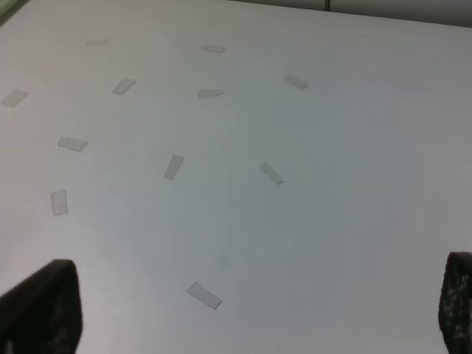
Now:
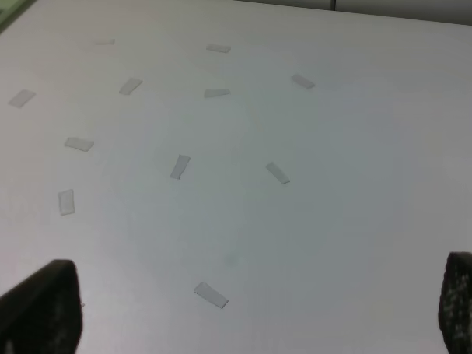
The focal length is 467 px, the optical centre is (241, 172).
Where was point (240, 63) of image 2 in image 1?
[234, 63]
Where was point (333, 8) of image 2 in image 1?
[328, 8]
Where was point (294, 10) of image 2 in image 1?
[288, 11]
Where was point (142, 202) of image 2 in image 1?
[136, 202]
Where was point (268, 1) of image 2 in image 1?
[263, 2]
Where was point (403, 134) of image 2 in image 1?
[396, 135]
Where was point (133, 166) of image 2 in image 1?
[126, 166]
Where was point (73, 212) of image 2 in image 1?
[66, 212]
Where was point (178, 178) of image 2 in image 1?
[172, 178]
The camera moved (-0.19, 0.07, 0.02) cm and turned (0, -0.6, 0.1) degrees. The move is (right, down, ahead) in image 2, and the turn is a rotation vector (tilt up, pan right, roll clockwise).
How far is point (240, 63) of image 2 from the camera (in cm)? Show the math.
In image 1: (234, 63)
Lens distortion: small
With the camera's turn undone = (234, 63) rotated by (0, 0.6, -0.1) degrees = (239, 63)
Disparity in x = 239 - 240 = -1 px, too small to triangulate
Depth ≈ 61.9 cm
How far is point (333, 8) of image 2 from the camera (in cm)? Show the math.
In image 1: (328, 8)
Lens distortion: small
With the camera's turn undone = (328, 8) rotated by (0, 0.6, -0.1) degrees = (333, 8)
Disparity in x = 333 - 333 = 0 px, too small to triangulate
Depth ≈ 69.4 cm
